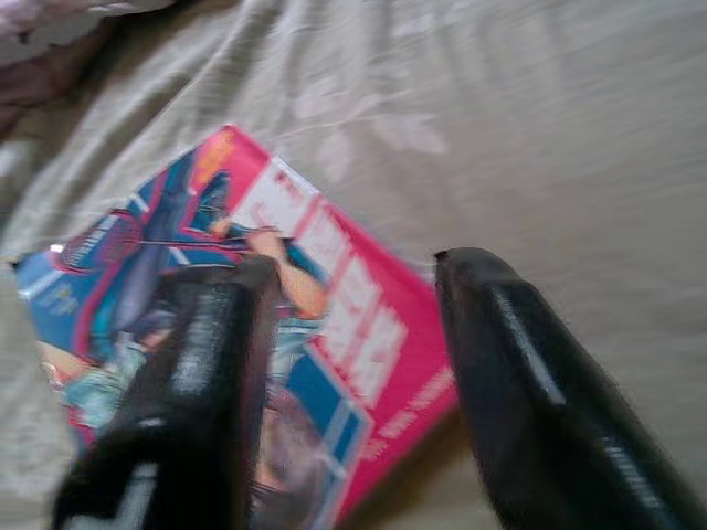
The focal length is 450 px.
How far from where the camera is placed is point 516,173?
0.19 metres

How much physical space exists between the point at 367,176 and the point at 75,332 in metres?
0.16

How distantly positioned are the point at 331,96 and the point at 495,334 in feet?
0.72

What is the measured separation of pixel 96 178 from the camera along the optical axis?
0.28 m

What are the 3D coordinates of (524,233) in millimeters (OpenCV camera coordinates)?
(70, -11, 175)

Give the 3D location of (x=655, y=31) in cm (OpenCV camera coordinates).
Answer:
(14.6, -10.9, 20.5)

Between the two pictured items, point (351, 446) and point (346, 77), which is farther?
point (346, 77)

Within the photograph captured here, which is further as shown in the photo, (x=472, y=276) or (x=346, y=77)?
(x=346, y=77)

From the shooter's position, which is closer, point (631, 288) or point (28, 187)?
point (631, 288)

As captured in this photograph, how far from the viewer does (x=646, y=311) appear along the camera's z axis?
146 mm

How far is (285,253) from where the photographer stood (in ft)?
0.67

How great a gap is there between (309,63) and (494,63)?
115 mm

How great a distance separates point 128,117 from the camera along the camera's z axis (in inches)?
11.99

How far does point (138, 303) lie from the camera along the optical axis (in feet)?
0.68

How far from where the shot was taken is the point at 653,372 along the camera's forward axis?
0.451ft

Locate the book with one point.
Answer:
(309, 331)

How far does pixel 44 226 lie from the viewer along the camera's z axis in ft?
0.90

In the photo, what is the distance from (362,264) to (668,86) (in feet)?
0.51
